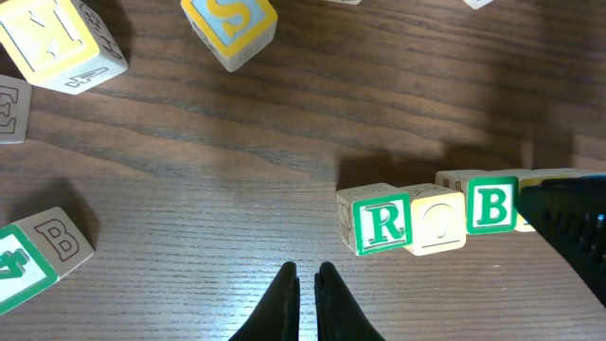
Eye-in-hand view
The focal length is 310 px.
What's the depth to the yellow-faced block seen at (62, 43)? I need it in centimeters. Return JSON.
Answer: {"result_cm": 11.9}
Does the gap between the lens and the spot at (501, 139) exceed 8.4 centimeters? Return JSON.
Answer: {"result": true}
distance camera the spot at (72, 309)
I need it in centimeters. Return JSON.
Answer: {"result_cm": 16.0}
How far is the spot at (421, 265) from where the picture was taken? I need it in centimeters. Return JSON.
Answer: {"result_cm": 19.2}
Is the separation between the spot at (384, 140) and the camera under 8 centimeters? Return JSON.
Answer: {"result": false}
